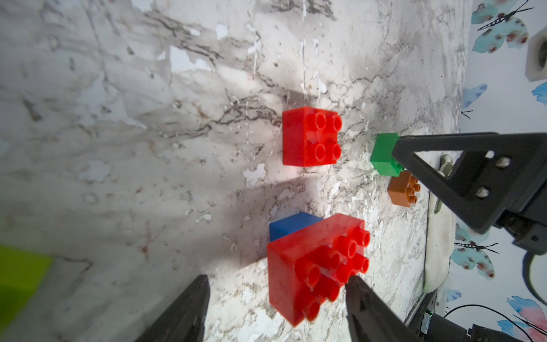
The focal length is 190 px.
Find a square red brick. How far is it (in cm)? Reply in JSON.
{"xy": [308, 136], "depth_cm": 10.8}
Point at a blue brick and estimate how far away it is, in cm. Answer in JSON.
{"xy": [293, 226], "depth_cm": 11.6}
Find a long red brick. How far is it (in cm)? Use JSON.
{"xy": [316, 266], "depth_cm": 8.5}
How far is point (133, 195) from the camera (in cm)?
7.6
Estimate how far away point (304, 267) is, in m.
0.09
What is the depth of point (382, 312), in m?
0.07
